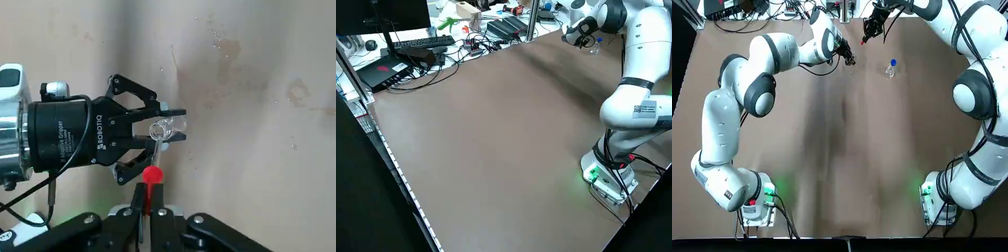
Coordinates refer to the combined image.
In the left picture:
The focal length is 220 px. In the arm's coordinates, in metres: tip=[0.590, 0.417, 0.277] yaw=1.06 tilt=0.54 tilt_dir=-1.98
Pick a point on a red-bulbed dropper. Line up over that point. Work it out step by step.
Red-bulbed dropper: pixel (152, 173)
Spot straight below the gripper: (238, 125)
Offset right in the image ≈ -0.006 m
Offset up in the image ≈ 0.009 m (as if seen from straight overhead; perspective puts the point's pixel below the landing spot)
Image right, in the arm's axes = (cos(yaw), sin(yaw)) = (cos(1.06), sin(1.06)) = (0.489, 0.872)
Image up, in the arm's axes = (-sin(yaw), cos(yaw)) = (-0.872, 0.489)
Move = offset right × image right + offset up × image up = -0.006 × (0.489, 0.872) + 0.009 × (-0.872, 0.489) = (-0.011, -0.001) m
Goal = tip + move = (0.590, 0.417) + (-0.011, -0.001) = (0.579, 0.416) m
Distance to move = √((-0.011)² + (-0.001)²) = 0.011 m
Lined up already (within 0.02 m)? 0.011 < 0.02, so yes
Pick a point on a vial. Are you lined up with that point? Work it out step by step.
Vial: pixel (159, 131)
Spot straight below the gripper: (238, 125)
Offset right in the image ≈ -0.054 m
Offset up in the image ≈ 0.020 m (as if seen from straight overhead; perspective puts the point's pixel below the landing spot)
Image right, in the arm's axes = (cos(yaw), sin(yaw)) = (cos(1.06), sin(1.06)) = (0.489, 0.872)
Image up, in the arm's axes = (-sin(yaw), cos(yaw)) = (-0.872, 0.489)
Move = offset right × image right + offset up × image up = -0.054 × (0.489, 0.872) + 0.020 × (-0.872, 0.489) = (-0.044, -0.037) m
Goal = tip + move = (0.590, 0.417) + (-0.044, -0.037) = (0.546, 0.380) m
Distance to move = √((-0.044)² + (-0.037)²) = 0.057 m
Lined up (within 0.02 m)? 0.057 ≥ 0.02, so no
